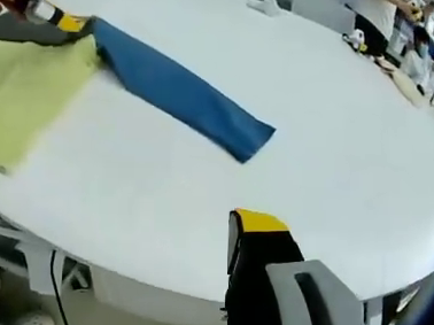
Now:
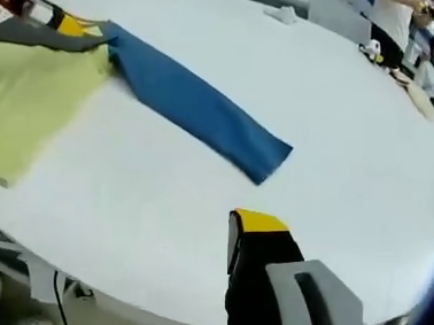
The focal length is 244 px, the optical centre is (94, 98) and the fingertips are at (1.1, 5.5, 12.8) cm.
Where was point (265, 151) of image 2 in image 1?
[249, 133]
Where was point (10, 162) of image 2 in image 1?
[8, 151]
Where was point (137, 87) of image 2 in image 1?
[125, 79]
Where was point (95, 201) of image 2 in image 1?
[91, 184]
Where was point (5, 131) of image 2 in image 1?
[0, 123]
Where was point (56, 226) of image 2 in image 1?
[55, 209]
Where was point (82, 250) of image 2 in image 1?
[84, 234]
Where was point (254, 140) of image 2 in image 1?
[238, 123]
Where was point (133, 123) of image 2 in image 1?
[123, 111]
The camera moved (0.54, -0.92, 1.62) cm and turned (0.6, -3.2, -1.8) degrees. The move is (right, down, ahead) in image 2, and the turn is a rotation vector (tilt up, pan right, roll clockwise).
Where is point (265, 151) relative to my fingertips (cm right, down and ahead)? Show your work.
In image 1: (249, 133)
Lens distortion: too large to triangulate
Depth: about 23.4 cm
Right of the camera: about 20.5 cm
Down from the camera: about 6.4 cm
Offset = (right, down, depth) - fingertips = (20.5, 6.4, 23.4) - (1.1, 5.5, 12.8) = (19.4, 0.9, 10.6) cm
Between the fingers? no
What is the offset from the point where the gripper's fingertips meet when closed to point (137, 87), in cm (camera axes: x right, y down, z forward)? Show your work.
In image 1: (125, 79)
Lens distortion: small
Without the rotation = (125, 79) rotated by (-0.6, 3.2, 1.8) degrees = (139, 83)
Disparity in y = 83 - 87 = -4 px, too small to triangulate
Depth: about 33.3 cm
Right of the camera = (x - centre x) * depth / focal length = (137 - 94) * 33.3 / 244 = 5.9 cm
Down from the camera = (y - centre y) * depth / focal length = (87 - 98) * 33.3 / 244 = -1.5 cm
Offset = (right, down, depth) - fingertips = (5.9, -1.5, 33.3) - (1.1, 5.5, 12.8) = (4.8, -7.0, 20.5) cm
Between the fingers? no
